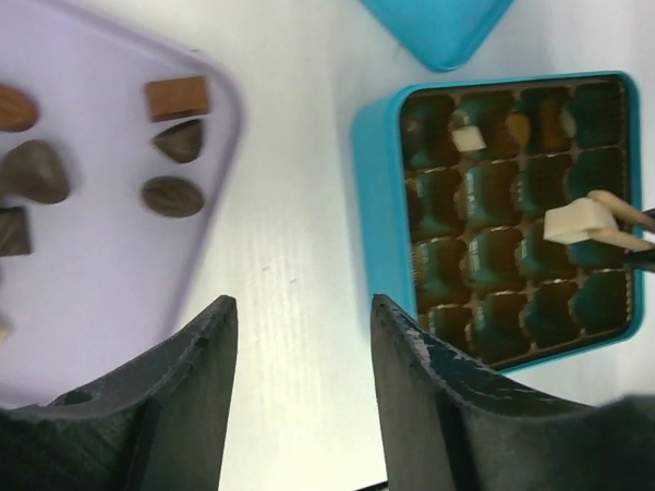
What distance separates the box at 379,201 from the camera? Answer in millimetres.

285 millimetres

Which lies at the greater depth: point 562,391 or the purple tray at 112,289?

Point 562,391

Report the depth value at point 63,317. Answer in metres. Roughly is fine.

0.26 metres

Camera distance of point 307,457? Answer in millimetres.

326 millimetres

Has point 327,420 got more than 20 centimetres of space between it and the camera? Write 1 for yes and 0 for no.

1

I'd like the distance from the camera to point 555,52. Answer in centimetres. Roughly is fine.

36 centimetres

